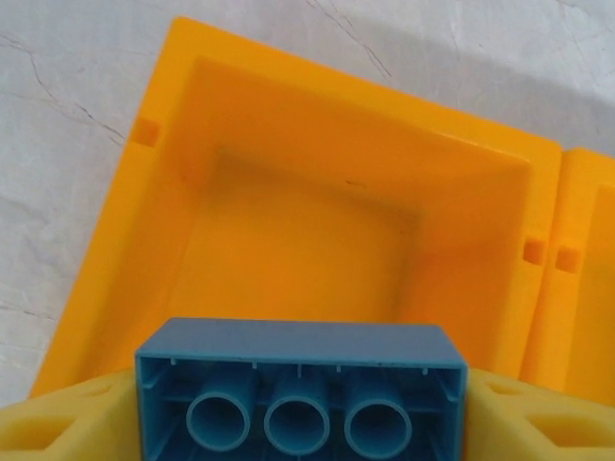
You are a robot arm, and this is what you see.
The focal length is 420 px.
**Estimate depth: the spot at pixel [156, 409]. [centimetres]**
The spot at pixel [156, 409] sits about 7.9 centimetres away.

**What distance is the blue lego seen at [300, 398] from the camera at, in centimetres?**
I'd say 7.5 centimetres.

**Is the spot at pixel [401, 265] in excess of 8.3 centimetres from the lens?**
Yes.

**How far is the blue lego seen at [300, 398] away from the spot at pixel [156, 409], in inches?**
Roughly 1.1 inches in a straight line.

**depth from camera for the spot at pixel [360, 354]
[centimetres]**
7.7 centimetres from the camera.

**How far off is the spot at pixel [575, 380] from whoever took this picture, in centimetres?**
I'd say 19.4 centimetres.

